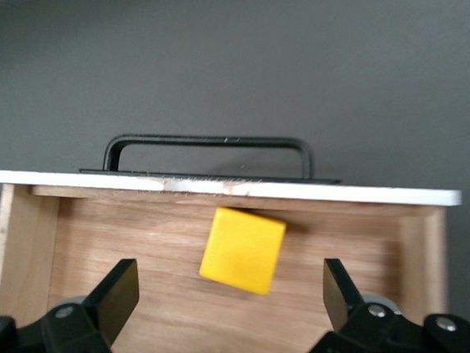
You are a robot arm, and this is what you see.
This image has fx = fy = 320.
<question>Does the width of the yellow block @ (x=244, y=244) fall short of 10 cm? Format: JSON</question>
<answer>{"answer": true}</answer>
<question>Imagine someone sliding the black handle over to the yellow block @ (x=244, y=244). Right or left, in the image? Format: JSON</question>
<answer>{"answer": "right"}</answer>
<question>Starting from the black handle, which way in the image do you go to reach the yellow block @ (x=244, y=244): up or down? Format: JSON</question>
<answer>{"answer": "down"}</answer>
